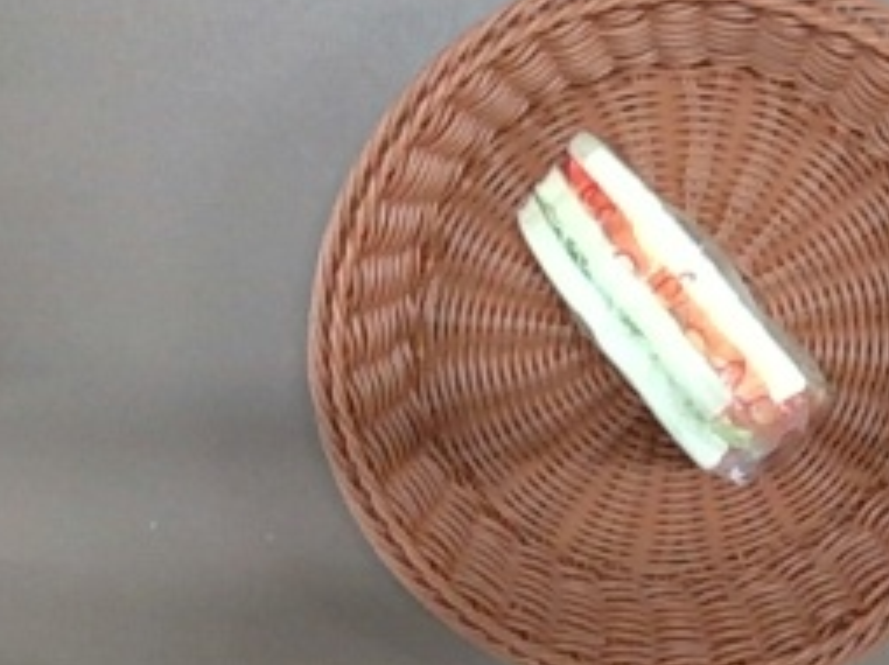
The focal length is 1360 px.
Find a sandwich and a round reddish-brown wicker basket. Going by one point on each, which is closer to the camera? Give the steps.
Sandwich: pixel (666, 306), depth: about 49.1 cm
Round reddish-brown wicker basket: pixel (404, 428), depth: about 57.8 cm
Compare the depths: 49.1 < 57.8
Closer to the camera: sandwich
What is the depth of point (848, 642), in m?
0.560
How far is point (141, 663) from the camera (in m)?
0.634
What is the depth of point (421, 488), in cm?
58.0
